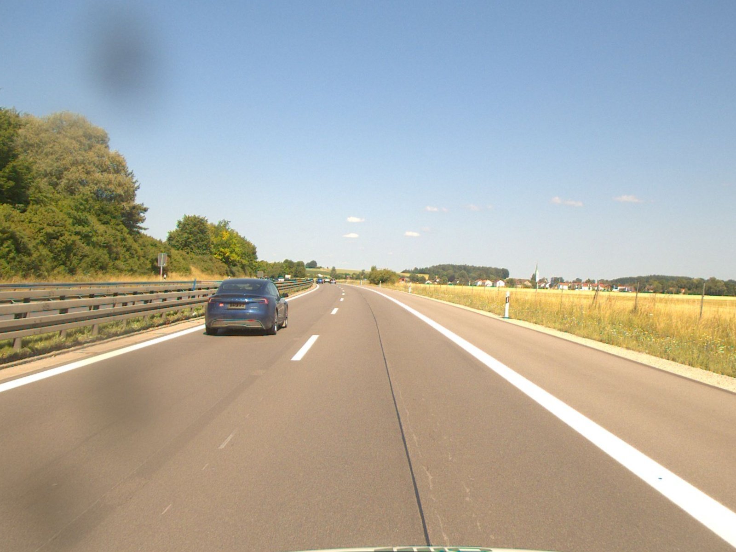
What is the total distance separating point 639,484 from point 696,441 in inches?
68.8

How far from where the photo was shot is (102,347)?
16.5 m

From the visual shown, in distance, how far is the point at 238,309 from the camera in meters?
16.9

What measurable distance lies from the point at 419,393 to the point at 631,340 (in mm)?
10317

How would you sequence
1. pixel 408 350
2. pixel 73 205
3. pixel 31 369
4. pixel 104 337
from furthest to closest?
1. pixel 73 205
2. pixel 104 337
3. pixel 408 350
4. pixel 31 369

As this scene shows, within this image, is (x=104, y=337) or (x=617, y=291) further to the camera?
(x=617, y=291)

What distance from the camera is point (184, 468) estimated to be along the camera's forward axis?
19.7ft

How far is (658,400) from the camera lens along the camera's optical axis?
9301mm

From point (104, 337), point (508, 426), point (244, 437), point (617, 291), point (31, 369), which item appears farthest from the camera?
point (617, 291)

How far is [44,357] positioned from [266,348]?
4.32 m

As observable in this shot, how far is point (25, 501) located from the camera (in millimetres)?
5141

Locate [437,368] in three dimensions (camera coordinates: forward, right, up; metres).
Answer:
(12.67, 1.18, -1.51)

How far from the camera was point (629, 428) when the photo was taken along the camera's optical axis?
7.66 m

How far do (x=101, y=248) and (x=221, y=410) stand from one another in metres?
70.5

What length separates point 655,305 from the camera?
71.7 feet

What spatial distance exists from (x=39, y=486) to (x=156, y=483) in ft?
2.64

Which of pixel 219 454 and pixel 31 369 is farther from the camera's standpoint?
pixel 31 369

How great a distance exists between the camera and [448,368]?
12623mm

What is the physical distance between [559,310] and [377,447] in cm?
2611

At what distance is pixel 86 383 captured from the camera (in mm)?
10703

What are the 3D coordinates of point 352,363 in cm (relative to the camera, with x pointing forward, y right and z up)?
(1336, -28, -150)

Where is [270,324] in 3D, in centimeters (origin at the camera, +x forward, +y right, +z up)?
(1868, -243, -115)

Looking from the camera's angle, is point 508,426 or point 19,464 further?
point 508,426
